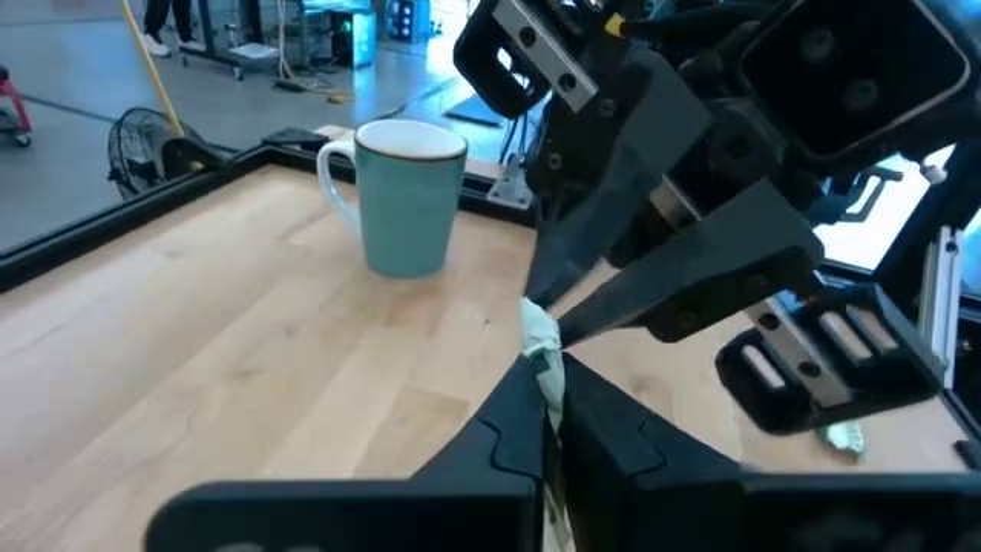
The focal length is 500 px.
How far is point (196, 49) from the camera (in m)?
4.40
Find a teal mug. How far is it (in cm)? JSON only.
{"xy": [406, 154], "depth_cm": 38.5}
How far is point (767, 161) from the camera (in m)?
0.15
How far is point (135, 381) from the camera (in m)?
0.31
